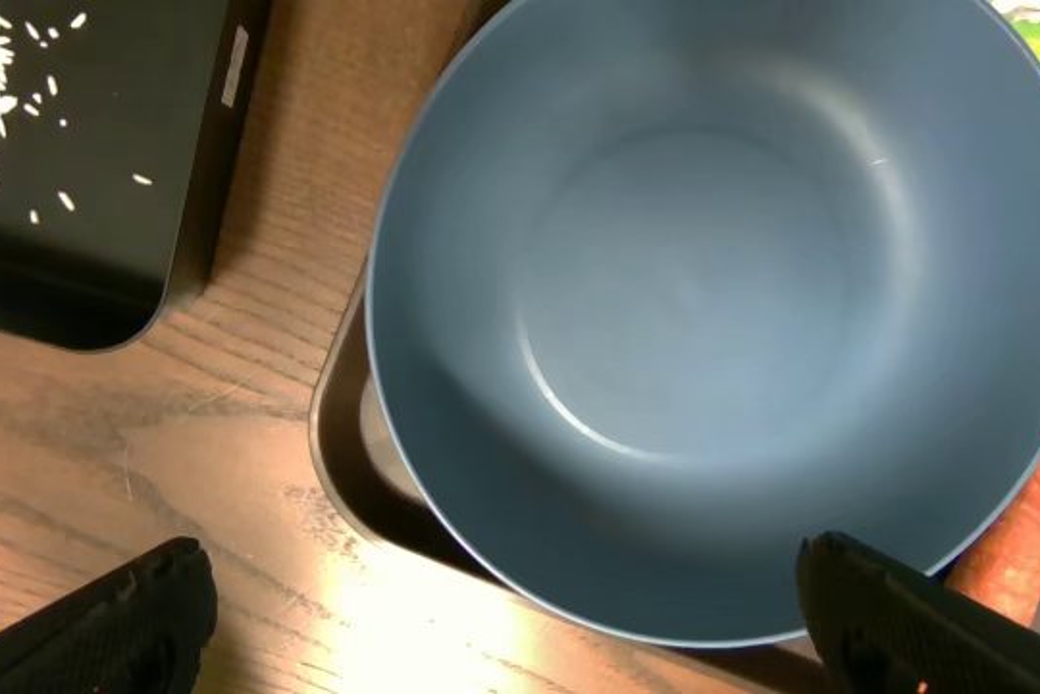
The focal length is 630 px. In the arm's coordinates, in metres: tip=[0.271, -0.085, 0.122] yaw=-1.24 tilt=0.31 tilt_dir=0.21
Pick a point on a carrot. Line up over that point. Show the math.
Carrot: pixel (1000, 575)
Going straight down, the gripper lands at: (485, 398)
Gap right in the picture ≈ 0.180 m
Gap up in the picture ≈ -0.061 m
Picture right, in the arm's axes = (cos(yaw), sin(yaw)) = (cos(-1.24), sin(-1.24)) = (0.325, -0.946)
Picture up, in the arm's axes = (-sin(yaw), cos(yaw)) = (0.946, 0.325)
Move = gap right * picture right + gap up * picture up = 0.180 * (0.325, -0.946) + (-0.061) * (0.946, 0.325) = (0.001, -0.190) m
New position = tip + move = (0.271, -0.085) + (0.001, -0.190) = (0.272, -0.275) m
Length of the move = sqrt(0.001^2 + (-0.190)^2) = 0.190 m
Lined up before moving (within 0.02 m)? 0.190 >= 0.02, so no
